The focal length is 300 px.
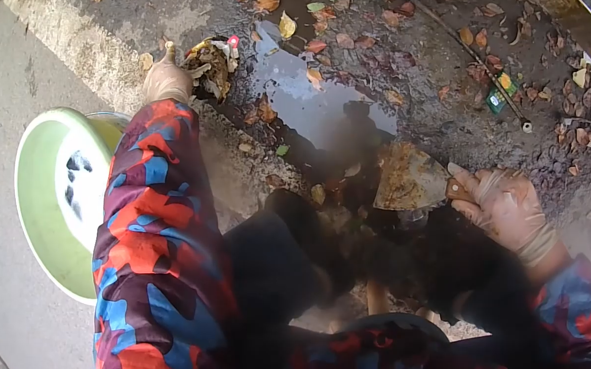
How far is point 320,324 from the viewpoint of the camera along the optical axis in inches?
27.12

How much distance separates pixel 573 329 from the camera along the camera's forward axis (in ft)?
0.620

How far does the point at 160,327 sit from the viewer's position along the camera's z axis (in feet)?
0.558

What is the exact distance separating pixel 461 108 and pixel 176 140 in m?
0.504

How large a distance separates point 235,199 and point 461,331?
2.150 ft

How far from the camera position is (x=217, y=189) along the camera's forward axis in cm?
65.0

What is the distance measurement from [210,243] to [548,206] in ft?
2.342

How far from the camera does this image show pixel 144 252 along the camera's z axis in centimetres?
20.0

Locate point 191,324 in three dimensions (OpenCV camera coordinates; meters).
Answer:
(-0.078, 0.099, 0.192)

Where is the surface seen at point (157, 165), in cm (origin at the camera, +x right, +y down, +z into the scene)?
(-14.2, -2.2, 28.6)

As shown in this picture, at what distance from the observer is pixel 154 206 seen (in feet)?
0.801

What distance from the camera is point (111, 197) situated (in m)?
0.258

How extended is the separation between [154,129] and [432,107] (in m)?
0.483

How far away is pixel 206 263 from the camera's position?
24.6cm

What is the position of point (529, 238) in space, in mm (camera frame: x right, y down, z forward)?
(266, 58, 265)

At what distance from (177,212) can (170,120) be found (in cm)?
14.3

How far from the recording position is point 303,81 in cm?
57.0
